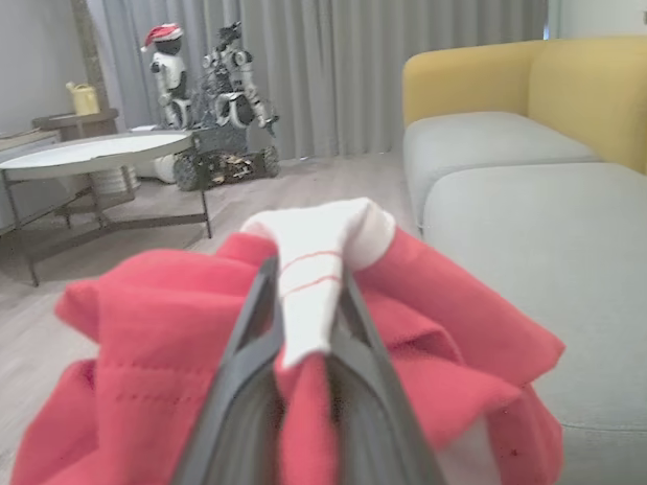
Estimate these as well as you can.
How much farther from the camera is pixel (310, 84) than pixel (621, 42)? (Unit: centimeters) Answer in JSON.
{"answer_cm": 198}
